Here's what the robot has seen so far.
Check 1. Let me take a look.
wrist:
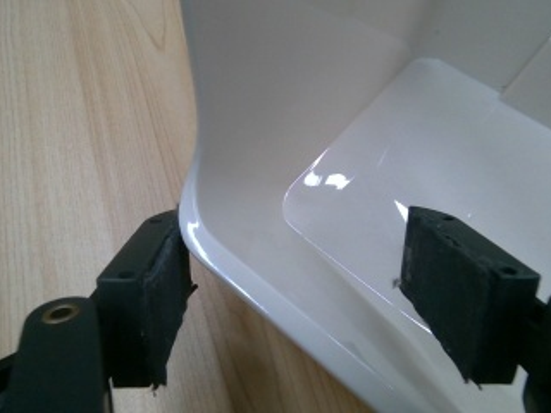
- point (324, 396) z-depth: 12cm
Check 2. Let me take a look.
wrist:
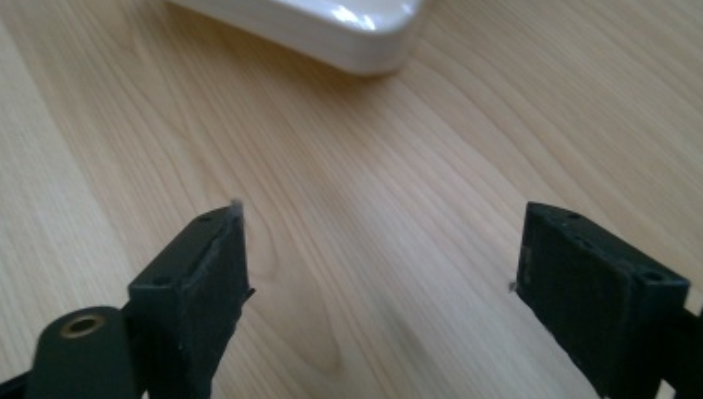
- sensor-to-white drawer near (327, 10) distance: 14cm
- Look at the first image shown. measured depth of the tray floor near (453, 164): 17cm
